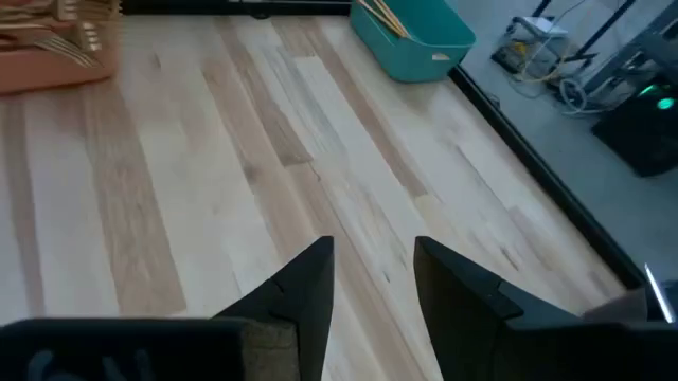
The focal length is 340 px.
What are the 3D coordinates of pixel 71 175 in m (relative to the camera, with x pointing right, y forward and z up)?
(-0.249, 0.309, 0.015)

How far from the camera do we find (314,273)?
0.08m

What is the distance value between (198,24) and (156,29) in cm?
5.6

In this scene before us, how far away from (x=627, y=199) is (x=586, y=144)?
44.7cm

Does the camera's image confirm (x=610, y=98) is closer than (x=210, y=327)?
No

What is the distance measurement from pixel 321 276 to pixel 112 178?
12.70 inches

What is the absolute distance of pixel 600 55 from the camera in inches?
108.87

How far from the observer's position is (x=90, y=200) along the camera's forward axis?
302mm

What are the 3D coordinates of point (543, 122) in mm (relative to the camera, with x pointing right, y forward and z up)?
(1364, 2359, 475)

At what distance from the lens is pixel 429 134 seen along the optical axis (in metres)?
0.50

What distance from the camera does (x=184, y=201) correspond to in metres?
0.33

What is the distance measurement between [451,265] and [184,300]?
0.27m

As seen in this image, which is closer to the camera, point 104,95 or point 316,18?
point 104,95

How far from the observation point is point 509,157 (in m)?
0.53

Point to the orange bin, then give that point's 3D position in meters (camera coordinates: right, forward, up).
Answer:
[58,65], at (-0.283, 0.336, 0.124)

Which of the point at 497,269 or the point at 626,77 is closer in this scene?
the point at 497,269

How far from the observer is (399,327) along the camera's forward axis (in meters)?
0.33

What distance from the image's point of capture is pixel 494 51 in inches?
107.76
